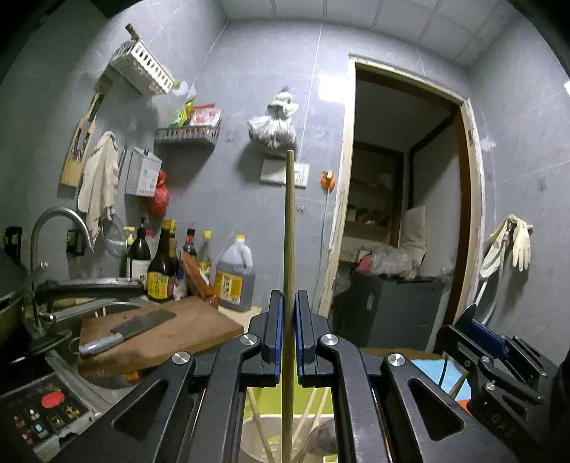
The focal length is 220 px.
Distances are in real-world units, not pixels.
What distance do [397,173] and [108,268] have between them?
7.726 feet

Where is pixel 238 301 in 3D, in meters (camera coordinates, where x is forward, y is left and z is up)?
(0.681, 0.156, -0.197)

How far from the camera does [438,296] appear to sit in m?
1.12

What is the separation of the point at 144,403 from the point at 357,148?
2.35 meters

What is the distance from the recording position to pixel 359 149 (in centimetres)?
203.4

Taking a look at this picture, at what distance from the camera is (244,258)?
28.17 inches

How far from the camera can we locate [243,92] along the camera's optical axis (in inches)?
31.13

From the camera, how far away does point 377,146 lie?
1.99 metres

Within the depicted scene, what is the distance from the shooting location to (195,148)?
79.7cm

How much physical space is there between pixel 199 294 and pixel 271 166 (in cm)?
50.9

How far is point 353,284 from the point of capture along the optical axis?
60.01 inches

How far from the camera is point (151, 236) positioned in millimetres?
702

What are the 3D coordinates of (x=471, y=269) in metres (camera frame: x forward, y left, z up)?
(0.742, -0.866, -0.135)

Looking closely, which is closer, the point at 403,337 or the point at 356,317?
the point at 403,337

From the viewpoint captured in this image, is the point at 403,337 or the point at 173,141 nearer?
the point at 173,141

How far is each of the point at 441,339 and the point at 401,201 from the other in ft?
6.87
